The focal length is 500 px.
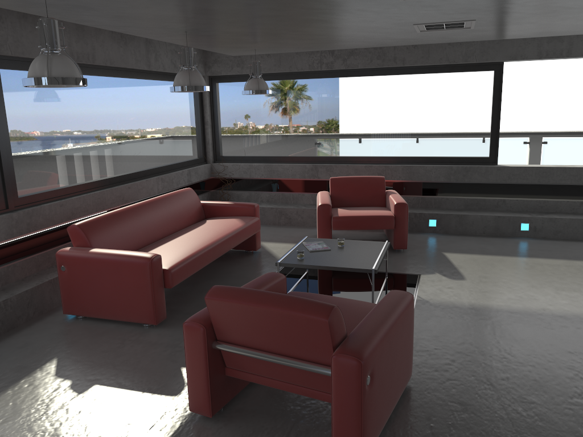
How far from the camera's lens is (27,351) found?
4.15 meters

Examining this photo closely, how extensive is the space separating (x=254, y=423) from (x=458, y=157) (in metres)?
5.83

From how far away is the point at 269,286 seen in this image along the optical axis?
3.65 m

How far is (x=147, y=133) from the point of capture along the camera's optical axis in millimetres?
7280

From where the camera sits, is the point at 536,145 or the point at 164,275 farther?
the point at 536,145

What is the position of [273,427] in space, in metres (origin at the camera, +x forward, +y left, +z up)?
(3.08, 0.11, -1.27)

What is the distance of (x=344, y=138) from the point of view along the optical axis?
8266mm

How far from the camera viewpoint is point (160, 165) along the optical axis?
7628mm

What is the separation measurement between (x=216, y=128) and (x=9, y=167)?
4.28 m

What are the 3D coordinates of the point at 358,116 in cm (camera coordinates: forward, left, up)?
(813, -108, 164)

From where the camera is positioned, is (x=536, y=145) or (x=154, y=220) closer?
(x=154, y=220)

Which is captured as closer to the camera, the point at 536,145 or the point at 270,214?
the point at 270,214

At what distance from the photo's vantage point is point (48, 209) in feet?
17.5

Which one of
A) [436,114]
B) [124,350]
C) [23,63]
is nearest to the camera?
[124,350]

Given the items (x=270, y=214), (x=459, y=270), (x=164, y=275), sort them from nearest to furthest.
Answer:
1. (x=164, y=275)
2. (x=459, y=270)
3. (x=270, y=214)

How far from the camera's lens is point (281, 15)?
13.5 feet

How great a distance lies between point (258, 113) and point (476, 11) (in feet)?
16.1

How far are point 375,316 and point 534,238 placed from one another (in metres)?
5.08

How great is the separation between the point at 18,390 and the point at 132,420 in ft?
3.30

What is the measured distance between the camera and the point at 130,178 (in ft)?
22.4

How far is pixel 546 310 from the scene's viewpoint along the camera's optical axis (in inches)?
184

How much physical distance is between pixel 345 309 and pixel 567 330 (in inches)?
83.7

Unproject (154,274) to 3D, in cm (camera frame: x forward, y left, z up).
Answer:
(441, 120, -49)
